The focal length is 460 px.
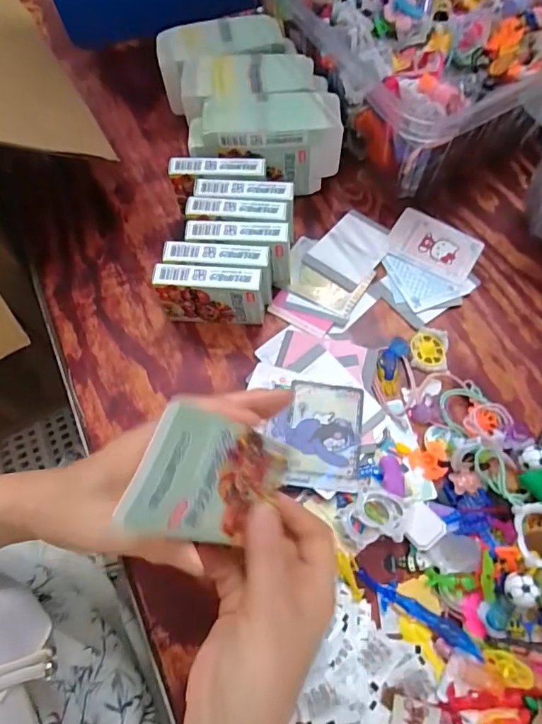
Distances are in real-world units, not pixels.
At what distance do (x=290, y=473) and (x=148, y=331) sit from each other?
193mm

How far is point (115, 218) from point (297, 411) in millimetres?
289

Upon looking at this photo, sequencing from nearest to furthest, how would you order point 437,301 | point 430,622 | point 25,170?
1. point 430,622
2. point 437,301
3. point 25,170

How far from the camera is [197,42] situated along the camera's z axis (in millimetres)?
486

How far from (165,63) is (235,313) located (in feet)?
0.94

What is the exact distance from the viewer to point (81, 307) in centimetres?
46.1

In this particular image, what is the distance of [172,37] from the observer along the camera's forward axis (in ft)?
1.60

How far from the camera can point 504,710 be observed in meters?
0.31

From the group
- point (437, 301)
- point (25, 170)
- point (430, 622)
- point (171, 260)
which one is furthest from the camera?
point (25, 170)

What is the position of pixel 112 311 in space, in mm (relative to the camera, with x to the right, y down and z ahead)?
(-156, -50, 457)

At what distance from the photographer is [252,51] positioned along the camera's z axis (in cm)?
48.0

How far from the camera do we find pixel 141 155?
21.36 inches

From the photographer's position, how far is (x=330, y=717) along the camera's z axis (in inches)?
12.35

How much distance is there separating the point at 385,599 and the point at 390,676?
0.159 feet

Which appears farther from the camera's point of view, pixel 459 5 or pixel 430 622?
pixel 459 5

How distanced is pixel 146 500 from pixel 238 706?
4.29 inches

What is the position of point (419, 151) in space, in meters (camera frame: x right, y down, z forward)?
(0.135, -0.190, 0.421)

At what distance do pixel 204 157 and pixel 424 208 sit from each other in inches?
9.15

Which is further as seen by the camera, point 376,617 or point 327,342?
point 327,342

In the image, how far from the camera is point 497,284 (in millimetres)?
460

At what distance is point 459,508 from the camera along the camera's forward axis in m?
0.36

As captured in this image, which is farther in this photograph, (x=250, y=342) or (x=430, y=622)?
(x=250, y=342)

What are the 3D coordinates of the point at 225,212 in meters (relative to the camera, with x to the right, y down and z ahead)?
(-0.041, -0.135, 0.419)
